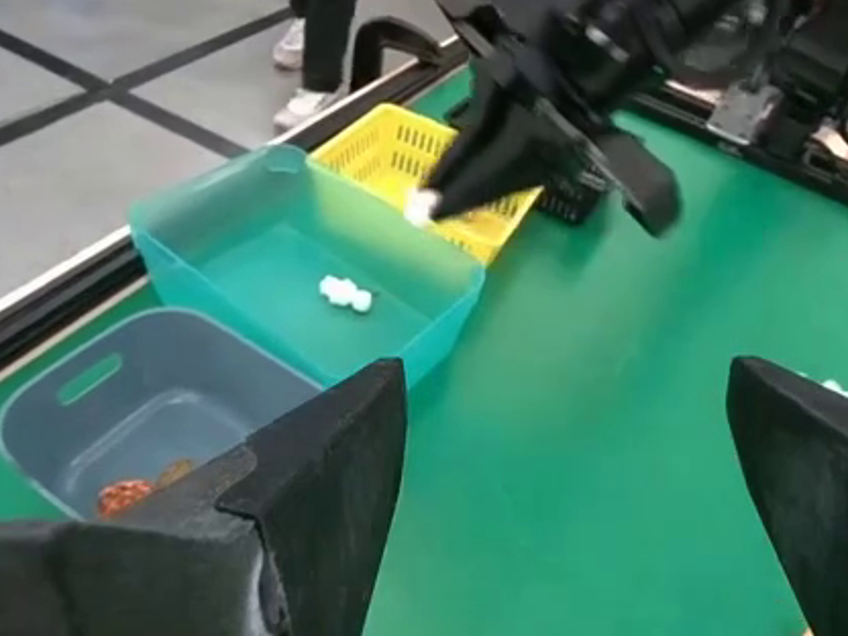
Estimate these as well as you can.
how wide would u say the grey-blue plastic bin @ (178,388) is approx. 0.077m
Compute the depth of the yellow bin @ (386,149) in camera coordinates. approx. 0.563m
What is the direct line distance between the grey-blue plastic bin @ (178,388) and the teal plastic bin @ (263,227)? approx. 0.153m
